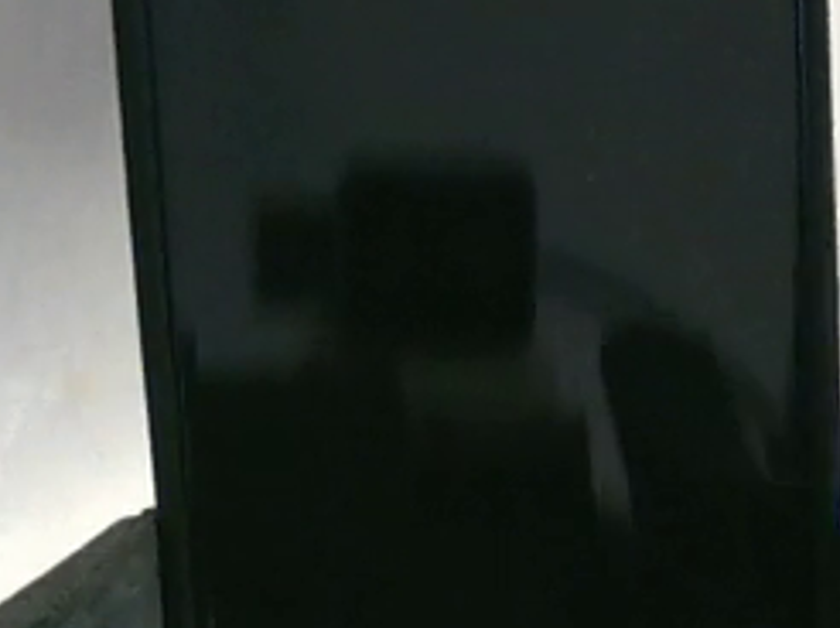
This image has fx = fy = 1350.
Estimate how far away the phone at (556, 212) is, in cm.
13.9
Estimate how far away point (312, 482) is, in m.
0.14
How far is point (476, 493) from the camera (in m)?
0.14
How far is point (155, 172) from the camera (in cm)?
13.0
